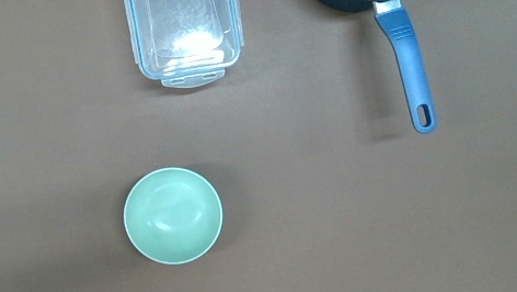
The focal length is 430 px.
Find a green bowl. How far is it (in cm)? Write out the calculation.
Location: (172, 205)
Edges: (124, 216), (221, 216)
Apparent size = 221 - 124 = 97 px
Physical size: about 13.4 cm
Distance from the camera = focal length * physical size / apparent size = 430 * 13.4 / 97 = 59.4 cm
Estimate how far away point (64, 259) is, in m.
0.623
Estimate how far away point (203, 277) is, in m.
0.631
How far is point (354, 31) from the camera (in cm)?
59.6
